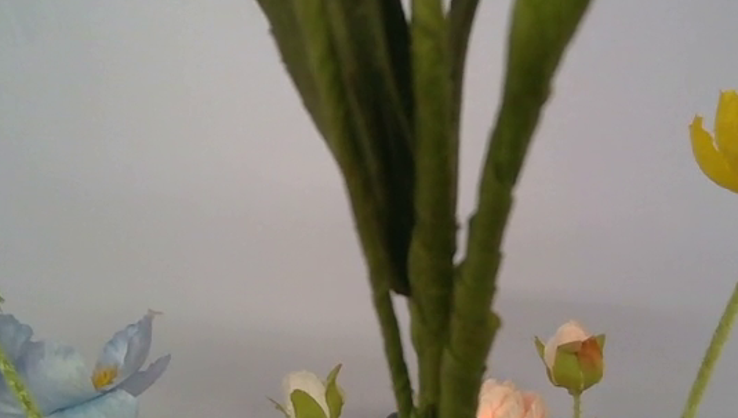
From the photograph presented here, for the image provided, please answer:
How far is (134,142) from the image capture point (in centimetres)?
46.3

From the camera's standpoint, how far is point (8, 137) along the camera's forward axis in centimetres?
46.9

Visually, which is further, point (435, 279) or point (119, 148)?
point (119, 148)

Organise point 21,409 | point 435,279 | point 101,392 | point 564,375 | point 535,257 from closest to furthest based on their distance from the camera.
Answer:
point 435,279 < point 21,409 < point 101,392 < point 564,375 < point 535,257

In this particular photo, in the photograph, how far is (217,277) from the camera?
46.8 cm

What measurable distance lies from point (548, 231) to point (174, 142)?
290 mm

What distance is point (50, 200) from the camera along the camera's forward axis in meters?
0.472

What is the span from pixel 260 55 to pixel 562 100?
8.86 inches

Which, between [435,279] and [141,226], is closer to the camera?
[435,279]

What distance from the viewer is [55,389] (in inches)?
8.13

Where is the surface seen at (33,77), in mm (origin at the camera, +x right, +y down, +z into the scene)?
(-245, -96, 463)

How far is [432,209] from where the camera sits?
0.065 m

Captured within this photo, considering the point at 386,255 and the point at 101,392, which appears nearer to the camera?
the point at 386,255

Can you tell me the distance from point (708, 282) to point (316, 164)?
0.317m

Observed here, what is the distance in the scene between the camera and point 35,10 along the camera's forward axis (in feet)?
1.500

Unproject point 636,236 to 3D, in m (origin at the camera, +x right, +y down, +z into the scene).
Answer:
(0.206, 0.021, 0.437)

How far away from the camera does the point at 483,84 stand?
1.411 feet

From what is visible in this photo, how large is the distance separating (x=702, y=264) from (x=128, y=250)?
1.456ft

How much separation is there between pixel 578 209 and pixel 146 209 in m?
0.329

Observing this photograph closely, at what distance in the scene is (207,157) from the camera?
0.459 meters

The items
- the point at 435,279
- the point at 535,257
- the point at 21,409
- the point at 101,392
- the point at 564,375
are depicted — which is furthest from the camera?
the point at 535,257

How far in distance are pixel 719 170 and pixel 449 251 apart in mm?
131

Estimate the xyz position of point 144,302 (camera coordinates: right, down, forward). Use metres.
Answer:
(-0.173, 0.073, 0.475)
